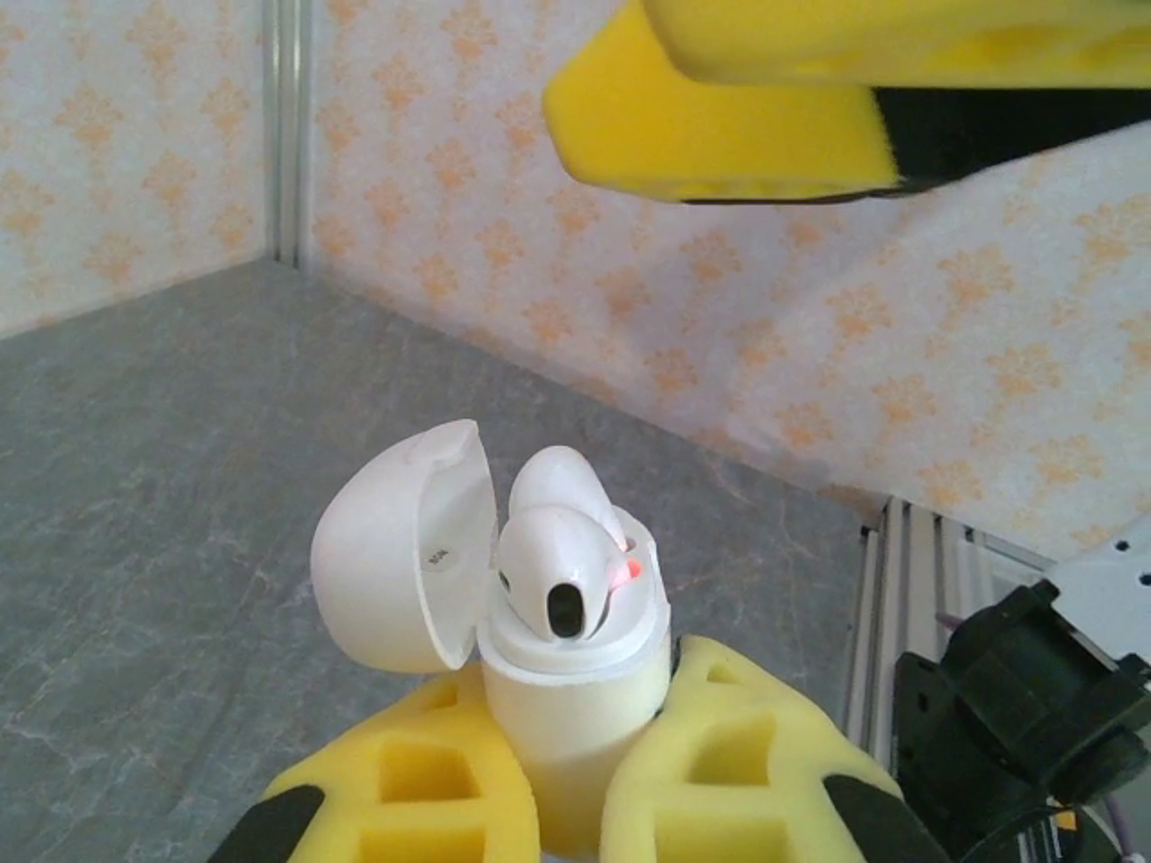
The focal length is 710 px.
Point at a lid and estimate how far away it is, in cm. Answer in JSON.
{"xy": [405, 538], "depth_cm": 6.8}
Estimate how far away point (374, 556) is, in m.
0.068
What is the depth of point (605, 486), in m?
0.598
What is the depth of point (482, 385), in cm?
68.6
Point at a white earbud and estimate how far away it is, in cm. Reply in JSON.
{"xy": [562, 565], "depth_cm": 6.9}
